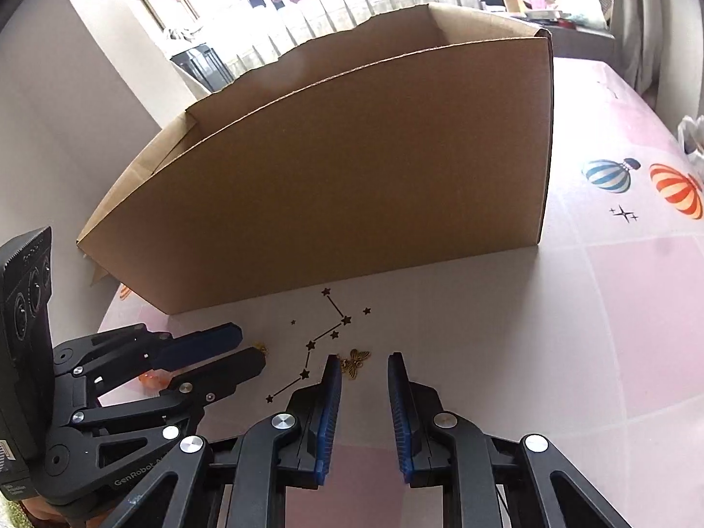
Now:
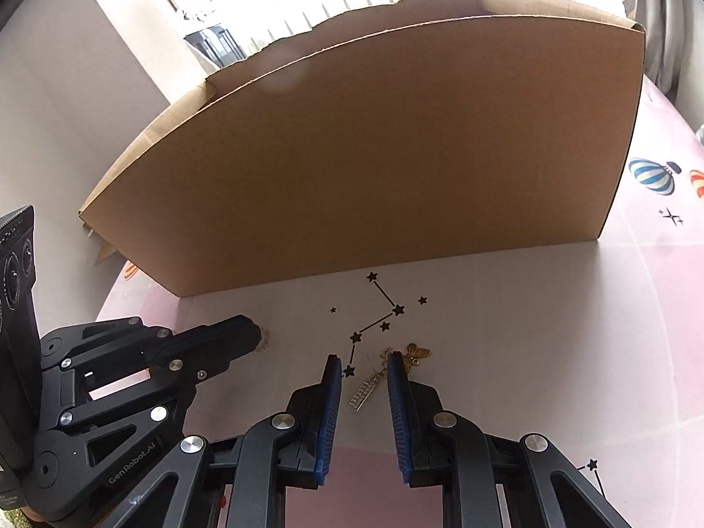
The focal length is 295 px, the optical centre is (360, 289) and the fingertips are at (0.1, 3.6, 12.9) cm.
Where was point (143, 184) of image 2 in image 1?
[134, 216]
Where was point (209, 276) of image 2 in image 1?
[194, 295]
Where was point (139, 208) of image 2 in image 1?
[130, 237]
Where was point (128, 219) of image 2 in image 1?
[121, 246]
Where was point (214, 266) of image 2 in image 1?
[199, 286]
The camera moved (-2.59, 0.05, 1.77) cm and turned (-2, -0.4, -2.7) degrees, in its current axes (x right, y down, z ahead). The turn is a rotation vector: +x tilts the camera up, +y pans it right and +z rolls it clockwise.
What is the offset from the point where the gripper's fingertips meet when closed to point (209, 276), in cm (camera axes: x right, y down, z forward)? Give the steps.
Same point in image 1: (194, 295)
Lens distortion: too large to triangulate
Depth by eye: about 19.4 cm
Right of the camera: about -11.0 cm
Down from the camera: about -1.0 cm
From the fingertips = (right, down, depth) - fingertips = (-11.0, -1.0, 19.4) - (0.1, 3.6, 12.9) = (-11.1, -4.6, 6.5) cm
Is that point where the fingertips would close? no
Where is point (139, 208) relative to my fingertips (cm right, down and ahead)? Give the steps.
Same point in image 1: (130, 237)
Lens distortion: too large to triangulate
Depth by eye: about 13.3 cm
Right of the camera: about -13.1 cm
Down from the camera: about -4.8 cm
From the fingertips = (right, down, depth) - fingertips = (-13.1, -4.8, 13.3) - (0.1, 3.6, 12.9) = (-13.2, -8.4, 0.4) cm
Is that point where the fingertips would close? no
